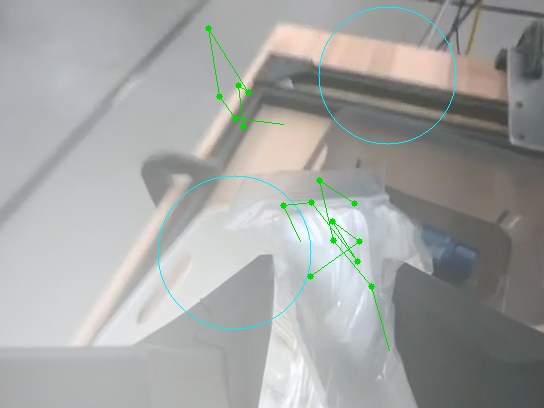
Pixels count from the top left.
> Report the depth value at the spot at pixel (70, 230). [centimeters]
135
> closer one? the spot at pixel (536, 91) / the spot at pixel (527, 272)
spot at pixel (527, 272)
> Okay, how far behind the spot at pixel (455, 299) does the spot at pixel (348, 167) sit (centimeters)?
29
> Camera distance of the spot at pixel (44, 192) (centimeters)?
146
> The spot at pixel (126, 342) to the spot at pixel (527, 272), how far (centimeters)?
30
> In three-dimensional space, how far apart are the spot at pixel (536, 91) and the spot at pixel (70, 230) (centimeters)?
141
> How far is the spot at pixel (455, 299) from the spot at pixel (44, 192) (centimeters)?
166
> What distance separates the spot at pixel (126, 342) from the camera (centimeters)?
23
